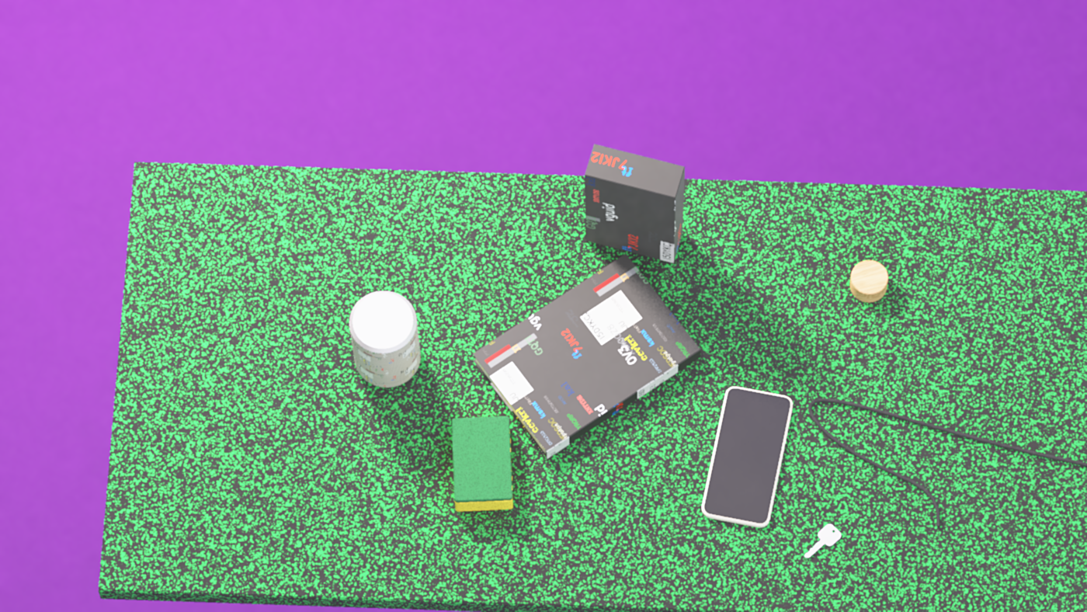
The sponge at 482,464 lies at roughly 4.84 metres from the camera.
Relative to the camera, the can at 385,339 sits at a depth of 4.82 metres.
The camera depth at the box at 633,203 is 4.85 metres.
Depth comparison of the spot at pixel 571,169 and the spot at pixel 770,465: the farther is the spot at pixel 571,169.
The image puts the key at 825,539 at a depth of 4.84 metres.
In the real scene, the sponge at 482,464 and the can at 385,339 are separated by 0.18 metres, point to point.
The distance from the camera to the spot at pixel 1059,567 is 4.82 metres.
